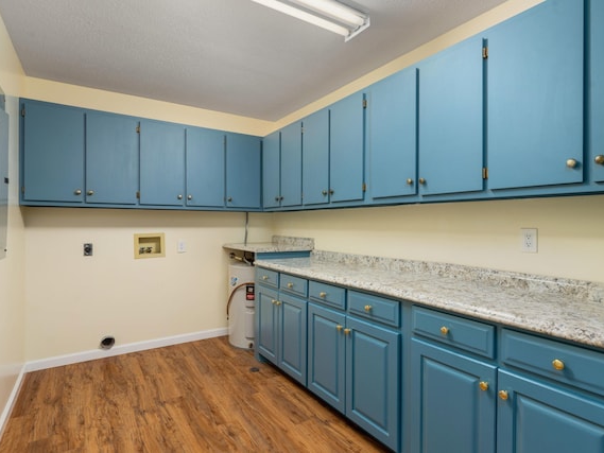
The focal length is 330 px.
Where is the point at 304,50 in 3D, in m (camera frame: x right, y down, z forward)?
(0.01, -1.28, 2.39)

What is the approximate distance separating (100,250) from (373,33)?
2962 mm

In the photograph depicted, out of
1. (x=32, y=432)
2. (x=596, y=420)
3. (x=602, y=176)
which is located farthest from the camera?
(x=32, y=432)

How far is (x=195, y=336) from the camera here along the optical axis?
142 inches

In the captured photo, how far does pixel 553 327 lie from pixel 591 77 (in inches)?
38.1

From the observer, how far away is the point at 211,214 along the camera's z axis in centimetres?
370

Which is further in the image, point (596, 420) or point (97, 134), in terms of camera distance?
point (97, 134)

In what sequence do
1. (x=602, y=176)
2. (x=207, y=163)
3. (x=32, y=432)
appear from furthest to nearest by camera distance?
(x=207, y=163)
(x=32, y=432)
(x=602, y=176)

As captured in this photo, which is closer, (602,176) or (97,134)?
(602,176)

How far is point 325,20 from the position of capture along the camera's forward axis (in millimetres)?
1993

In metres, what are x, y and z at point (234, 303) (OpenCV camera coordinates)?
(-0.70, 0.79, 3.37)

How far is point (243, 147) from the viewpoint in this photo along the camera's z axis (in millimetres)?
3565

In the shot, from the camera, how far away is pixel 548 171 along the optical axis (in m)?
1.40

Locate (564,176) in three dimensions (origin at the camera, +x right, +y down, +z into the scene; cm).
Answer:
(107, -20, 135)

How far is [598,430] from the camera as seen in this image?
1041mm

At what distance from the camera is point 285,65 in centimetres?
262

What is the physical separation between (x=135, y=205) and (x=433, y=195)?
2.54 meters

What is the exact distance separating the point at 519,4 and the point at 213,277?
11.2ft

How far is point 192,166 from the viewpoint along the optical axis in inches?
129

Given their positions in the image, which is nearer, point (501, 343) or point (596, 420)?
point (596, 420)

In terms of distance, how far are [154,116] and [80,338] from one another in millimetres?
2257

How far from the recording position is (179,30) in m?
2.14

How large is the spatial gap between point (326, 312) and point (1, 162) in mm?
2227
